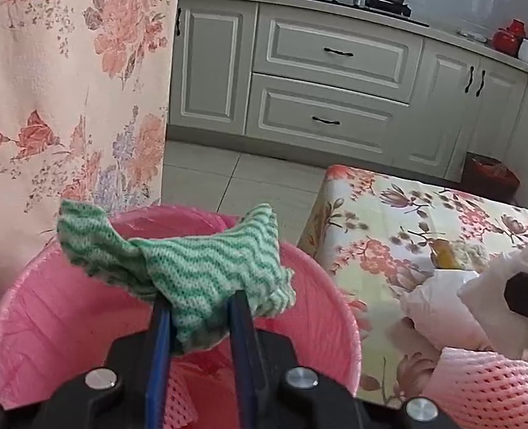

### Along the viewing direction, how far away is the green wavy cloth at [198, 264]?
119 mm

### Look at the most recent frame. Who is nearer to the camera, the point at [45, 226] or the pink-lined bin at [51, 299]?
The pink-lined bin at [51, 299]

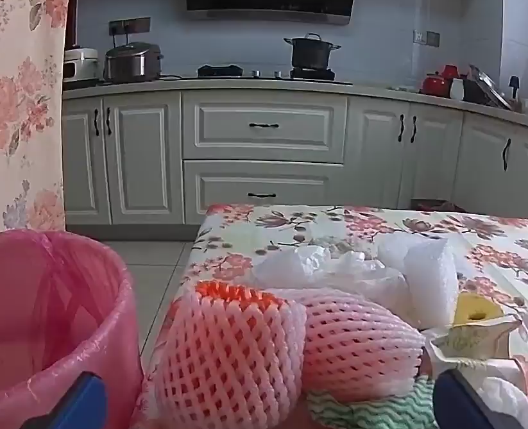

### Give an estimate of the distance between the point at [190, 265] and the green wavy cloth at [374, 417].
277 mm

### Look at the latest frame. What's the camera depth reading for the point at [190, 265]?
424 mm

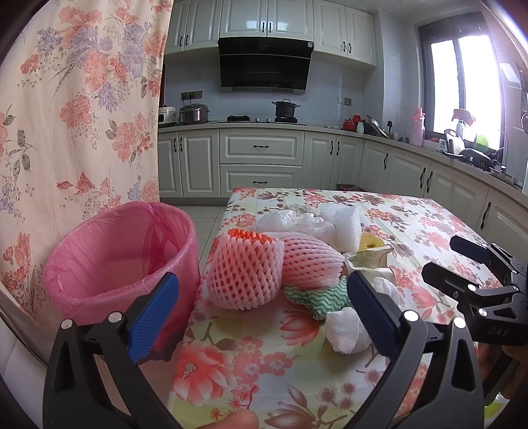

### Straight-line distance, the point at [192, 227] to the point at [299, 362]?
203 mm

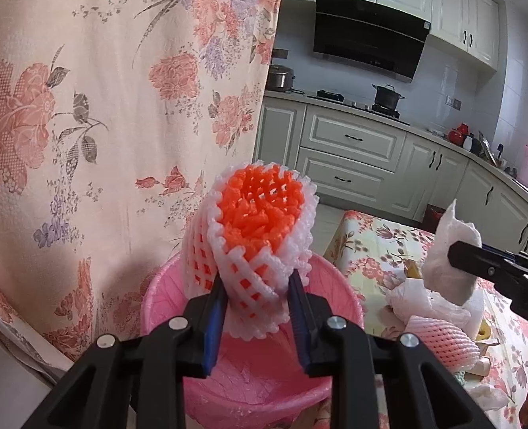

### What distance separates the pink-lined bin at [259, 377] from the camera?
326 mm

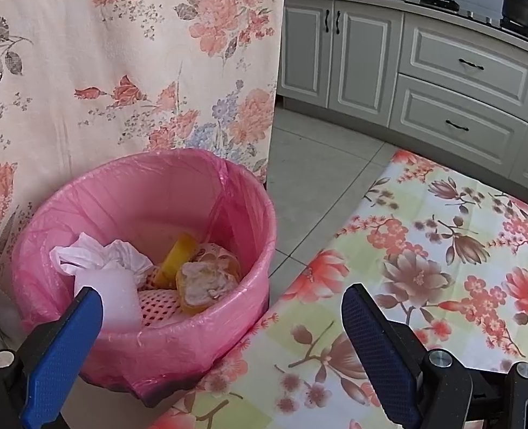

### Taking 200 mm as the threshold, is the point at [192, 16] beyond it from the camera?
Yes

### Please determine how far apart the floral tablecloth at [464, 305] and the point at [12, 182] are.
513 mm

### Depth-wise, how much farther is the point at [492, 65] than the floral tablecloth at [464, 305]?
856 mm

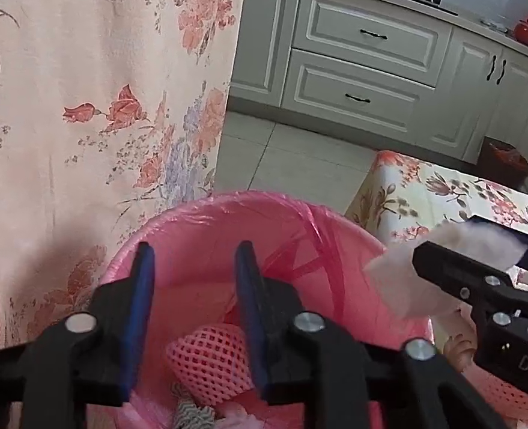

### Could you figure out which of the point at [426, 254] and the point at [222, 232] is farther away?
The point at [222, 232]

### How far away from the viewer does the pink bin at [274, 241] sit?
336 mm

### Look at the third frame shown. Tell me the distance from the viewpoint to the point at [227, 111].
1974 mm

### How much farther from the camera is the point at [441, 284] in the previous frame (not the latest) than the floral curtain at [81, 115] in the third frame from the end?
143 mm

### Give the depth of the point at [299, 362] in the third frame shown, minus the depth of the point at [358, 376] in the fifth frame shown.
-78 mm

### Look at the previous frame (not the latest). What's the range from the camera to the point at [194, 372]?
244 mm

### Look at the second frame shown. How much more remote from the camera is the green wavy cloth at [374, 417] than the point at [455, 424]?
107 mm

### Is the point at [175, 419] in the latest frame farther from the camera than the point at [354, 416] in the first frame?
Yes

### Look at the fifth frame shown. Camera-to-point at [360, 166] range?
1567 mm

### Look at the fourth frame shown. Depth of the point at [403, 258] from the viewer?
449 mm

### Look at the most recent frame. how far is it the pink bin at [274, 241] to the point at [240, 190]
1101 mm

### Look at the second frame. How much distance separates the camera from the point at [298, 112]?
1709 mm

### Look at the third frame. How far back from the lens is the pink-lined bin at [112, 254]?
306 mm

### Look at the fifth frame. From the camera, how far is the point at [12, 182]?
302 mm

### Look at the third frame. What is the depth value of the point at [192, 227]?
250 mm

